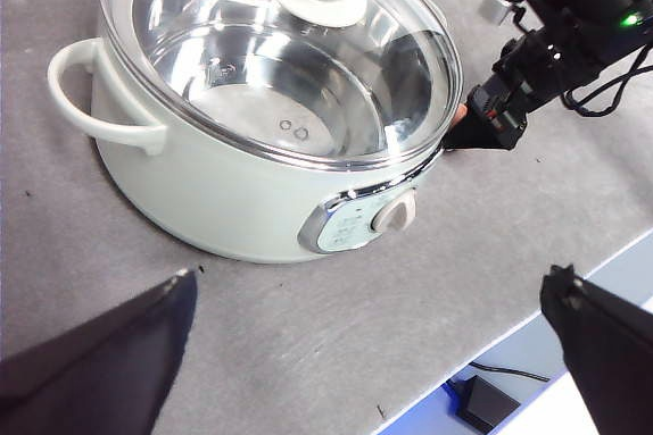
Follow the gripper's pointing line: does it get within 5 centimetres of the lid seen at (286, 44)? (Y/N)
N.
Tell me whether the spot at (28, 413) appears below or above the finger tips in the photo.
Below.
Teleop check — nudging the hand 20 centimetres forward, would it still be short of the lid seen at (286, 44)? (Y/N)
Y.
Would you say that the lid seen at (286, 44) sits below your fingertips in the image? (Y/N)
N.
